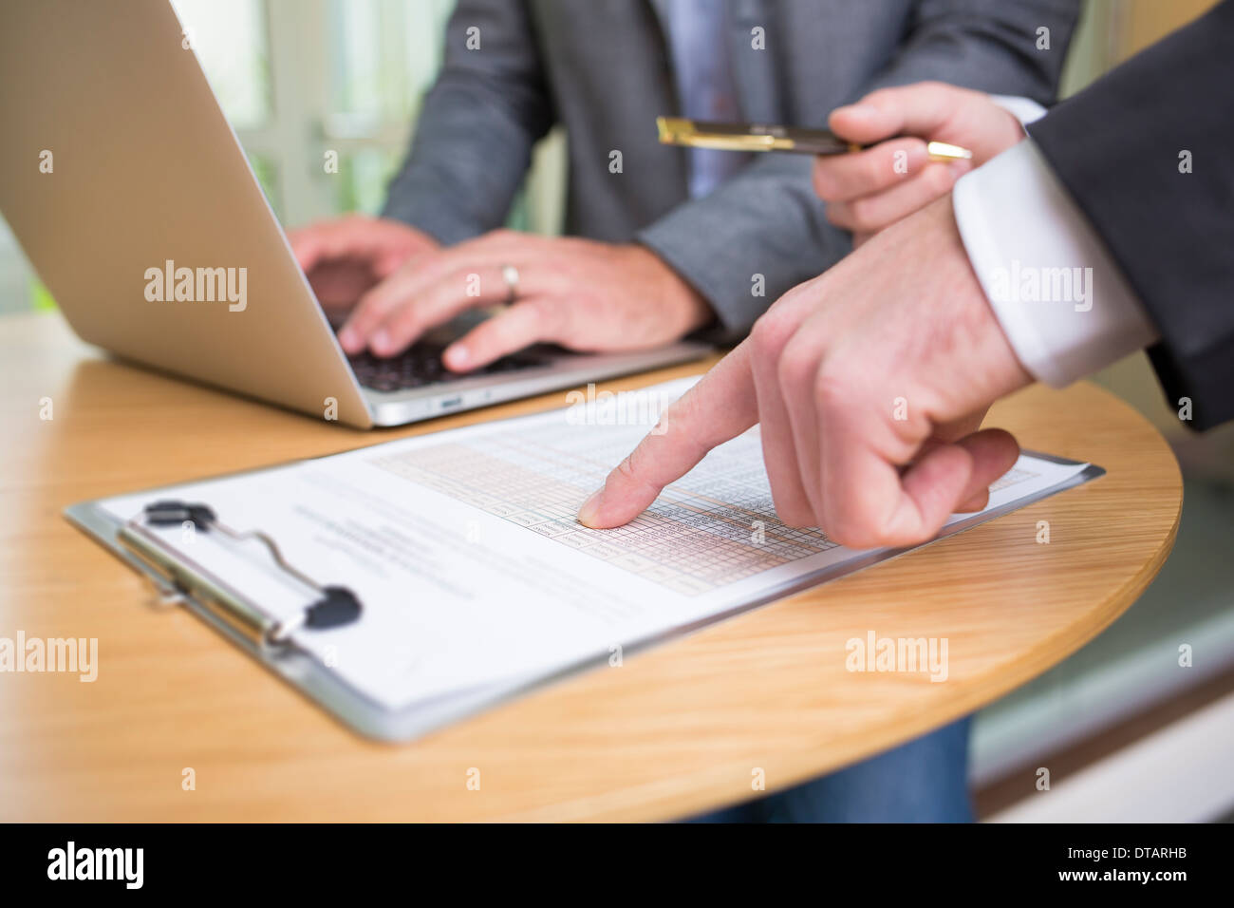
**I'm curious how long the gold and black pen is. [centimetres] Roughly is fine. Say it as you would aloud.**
fourteen centimetres

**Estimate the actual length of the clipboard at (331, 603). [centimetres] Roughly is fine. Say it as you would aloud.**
twenty-eight centimetres

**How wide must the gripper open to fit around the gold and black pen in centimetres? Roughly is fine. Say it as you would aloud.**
one centimetre

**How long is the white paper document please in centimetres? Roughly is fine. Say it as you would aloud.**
thirty centimetres

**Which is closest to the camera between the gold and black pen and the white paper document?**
the white paper document

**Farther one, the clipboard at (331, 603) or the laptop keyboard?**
the laptop keyboard

